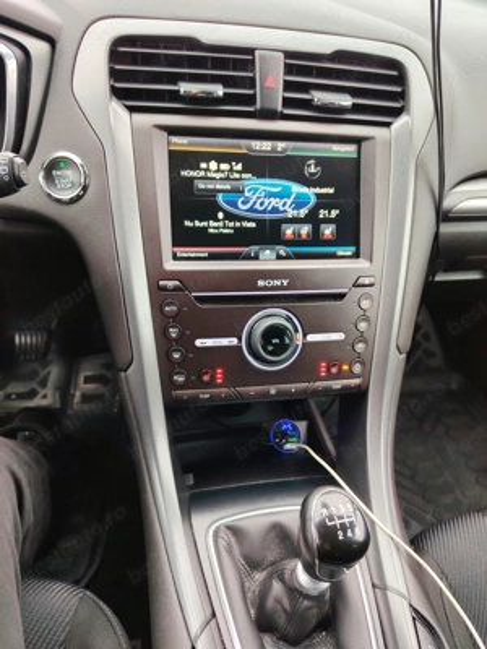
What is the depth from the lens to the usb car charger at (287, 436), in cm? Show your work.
Edge pixels: (285, 418), (285, 453)
True span across the view ≈ 3.8 cm
Apparent span = 453 − 418 = 35 px
Focal length ≈ 450 px
Depth = focal length × true span ÷ apparent span = 450 × 3.8 ÷ 35 = 48.9 cm
